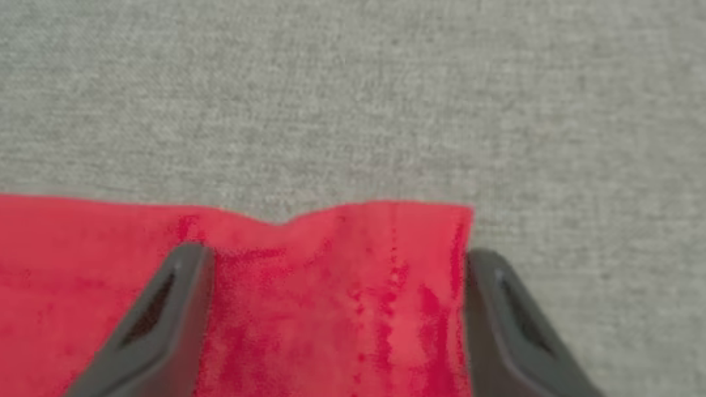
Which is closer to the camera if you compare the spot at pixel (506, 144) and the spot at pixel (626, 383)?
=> the spot at pixel (626, 383)
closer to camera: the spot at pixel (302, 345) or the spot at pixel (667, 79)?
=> the spot at pixel (302, 345)
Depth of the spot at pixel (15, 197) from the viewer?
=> approximately 11.1 centimetres
